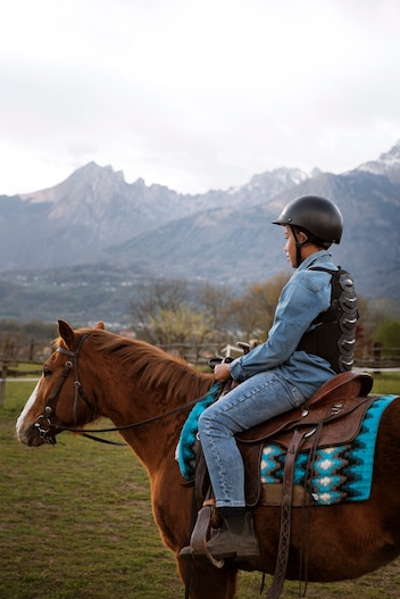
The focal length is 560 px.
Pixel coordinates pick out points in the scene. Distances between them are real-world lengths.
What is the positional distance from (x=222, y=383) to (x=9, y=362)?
49.7 ft

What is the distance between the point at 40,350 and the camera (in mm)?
47165

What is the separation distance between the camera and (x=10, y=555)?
610 cm

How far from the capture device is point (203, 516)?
129 inches

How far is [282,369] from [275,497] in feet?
2.39

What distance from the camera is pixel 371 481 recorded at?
2.97m

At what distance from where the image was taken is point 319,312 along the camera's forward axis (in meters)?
3.28

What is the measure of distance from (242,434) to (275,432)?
0.22 meters

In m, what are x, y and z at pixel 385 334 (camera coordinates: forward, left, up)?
(44.06, -14.45, -2.76)

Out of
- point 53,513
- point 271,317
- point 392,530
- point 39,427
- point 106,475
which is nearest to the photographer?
point 392,530

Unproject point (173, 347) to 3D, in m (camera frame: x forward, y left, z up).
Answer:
(35.98, 1.70, -3.06)

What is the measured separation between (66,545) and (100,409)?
3165mm

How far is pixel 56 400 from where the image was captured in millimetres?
4184

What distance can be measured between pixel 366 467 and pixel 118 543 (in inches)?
182

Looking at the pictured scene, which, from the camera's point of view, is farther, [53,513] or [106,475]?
[106,475]

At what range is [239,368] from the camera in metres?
3.47

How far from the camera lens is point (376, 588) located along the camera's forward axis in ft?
19.3

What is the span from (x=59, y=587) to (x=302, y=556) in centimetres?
325

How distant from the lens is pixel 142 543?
6.76 meters

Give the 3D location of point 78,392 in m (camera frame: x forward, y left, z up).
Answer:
(4.17, 0.90, -0.69)

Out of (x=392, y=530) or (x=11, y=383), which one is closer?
(x=392, y=530)

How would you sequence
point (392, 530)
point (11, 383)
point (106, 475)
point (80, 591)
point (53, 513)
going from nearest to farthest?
point (392, 530) → point (80, 591) → point (53, 513) → point (106, 475) → point (11, 383)

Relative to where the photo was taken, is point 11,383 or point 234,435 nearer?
point 234,435
